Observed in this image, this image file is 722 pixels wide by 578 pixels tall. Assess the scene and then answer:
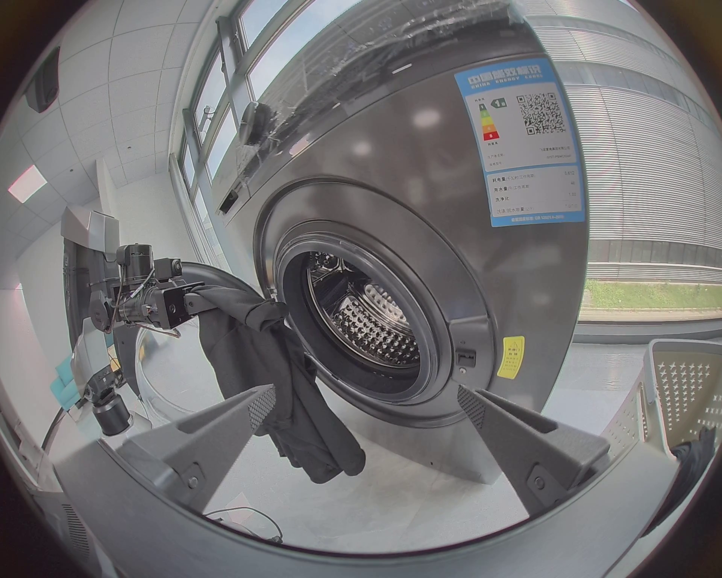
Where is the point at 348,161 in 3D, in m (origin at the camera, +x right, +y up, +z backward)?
(-0.011, 0.115, -0.158)

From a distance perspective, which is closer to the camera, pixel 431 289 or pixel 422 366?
pixel 431 289

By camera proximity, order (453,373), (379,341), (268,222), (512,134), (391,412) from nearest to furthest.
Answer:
1. (512,134)
2. (453,373)
3. (268,222)
4. (391,412)
5. (379,341)

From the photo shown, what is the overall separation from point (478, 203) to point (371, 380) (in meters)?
0.371

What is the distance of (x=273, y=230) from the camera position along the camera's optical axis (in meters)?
0.290

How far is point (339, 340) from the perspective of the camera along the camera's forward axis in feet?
1.556

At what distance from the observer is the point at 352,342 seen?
1.589ft

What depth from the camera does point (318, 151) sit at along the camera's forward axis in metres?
0.168

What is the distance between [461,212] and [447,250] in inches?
1.33

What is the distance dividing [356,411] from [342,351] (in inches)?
6.39

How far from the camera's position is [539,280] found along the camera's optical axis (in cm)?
11.3

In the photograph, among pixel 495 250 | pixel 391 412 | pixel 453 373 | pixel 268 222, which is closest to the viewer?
pixel 495 250

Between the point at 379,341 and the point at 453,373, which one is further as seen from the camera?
the point at 379,341

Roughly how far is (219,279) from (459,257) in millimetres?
420

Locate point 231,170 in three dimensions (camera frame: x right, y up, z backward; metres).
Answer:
(-0.223, 0.205, -0.267)

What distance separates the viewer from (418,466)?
417mm

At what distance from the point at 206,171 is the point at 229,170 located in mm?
2696

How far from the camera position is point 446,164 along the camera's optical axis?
117 mm

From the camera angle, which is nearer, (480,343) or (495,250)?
(495,250)

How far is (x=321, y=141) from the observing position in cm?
16.0

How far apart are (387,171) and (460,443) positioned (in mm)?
412

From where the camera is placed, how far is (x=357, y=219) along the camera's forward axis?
0.191 m

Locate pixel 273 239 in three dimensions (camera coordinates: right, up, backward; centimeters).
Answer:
(-14.5, 8.3, -30.3)
